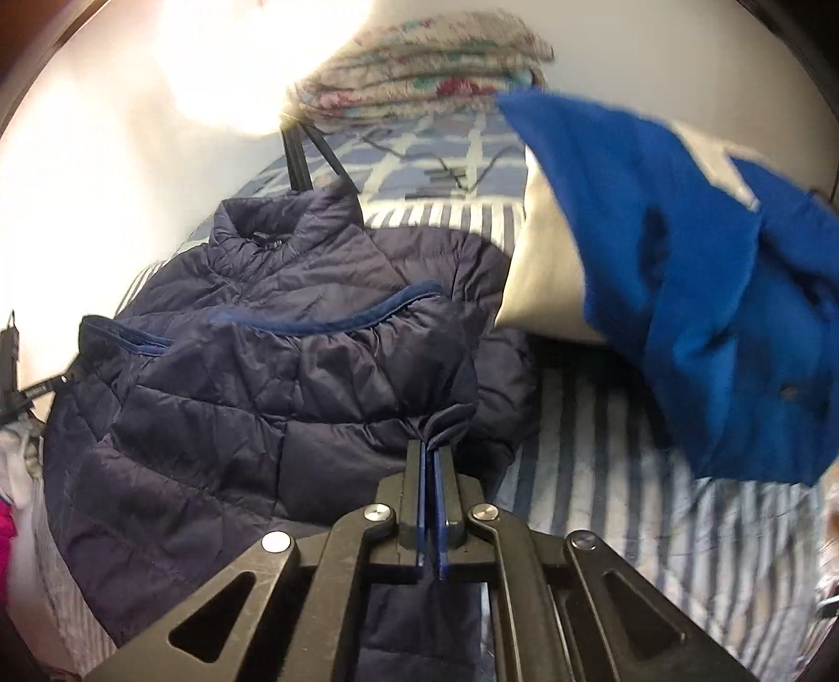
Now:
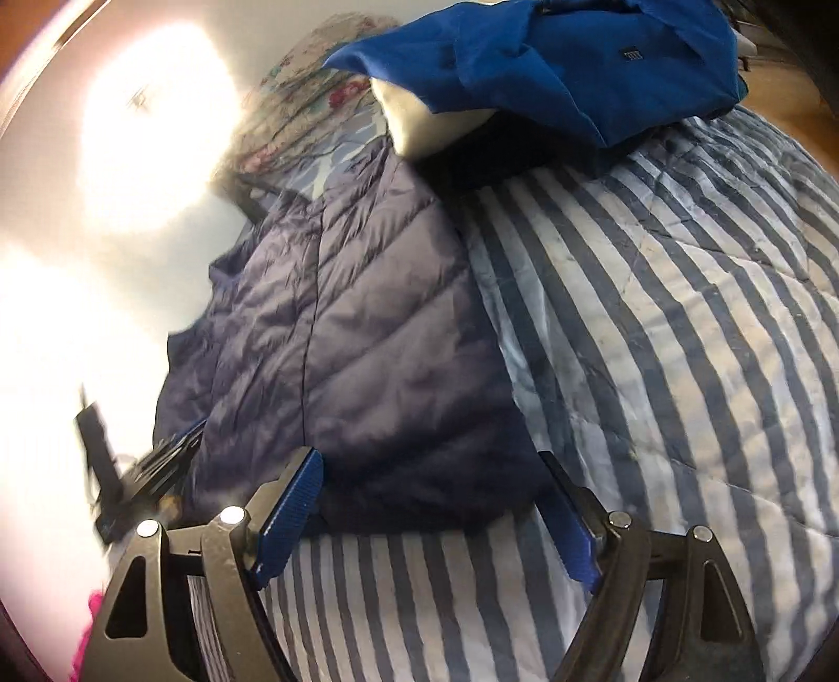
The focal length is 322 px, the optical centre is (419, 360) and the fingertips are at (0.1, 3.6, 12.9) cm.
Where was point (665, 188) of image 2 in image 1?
[700, 508]
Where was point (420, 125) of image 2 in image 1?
[554, 306]
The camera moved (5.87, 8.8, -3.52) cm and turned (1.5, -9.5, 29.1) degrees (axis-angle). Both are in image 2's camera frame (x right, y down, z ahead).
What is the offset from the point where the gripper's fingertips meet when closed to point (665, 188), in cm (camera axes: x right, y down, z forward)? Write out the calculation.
Same point in image 1: (700, 508)
Lens distortion: too large to triangulate
Estimated depth ≈ 11.6 cm
Right of the camera ≈ 13.2 cm
Down from the camera ≈ -9.3 cm
Offset = (right, down, depth) - fingertips = (13.2, -9.3, 11.6) - (0.1, 3.6, 12.9) = (13.1, -12.9, -1.3) cm
Between the fingers? no
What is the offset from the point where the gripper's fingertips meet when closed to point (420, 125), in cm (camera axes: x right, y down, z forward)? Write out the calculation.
Same point in image 1: (554, 306)
Lens distortion: noticeable, but triangulation still works here
Corrected for the turn = (554, 306) rotated by (-1.5, 9.5, -29.1) degrees = (572, 234)
Parallax in x = 572 - 420 = 152 px
Pixels from centre = 572 - 419 = 153 px
Depth = (focal length × move right - pixels from centre × move ahead) / parallax = (322 × 5.87 - 153 × (-3.52)) / 152 = (1890.14 - (-538.56)) / 152 = 2428.7 / 152 = 16.0 cm
Right of the camera ≈ 0.1 cm
Down from the camera ≈ -14.5 cm
Offset = (right, down, depth) - fingertips = (0.1, -14.5, 16.0) - (0.1, 3.6, 12.9) = (0.0, -18.1, 3.1) cm
Between the fingers? no
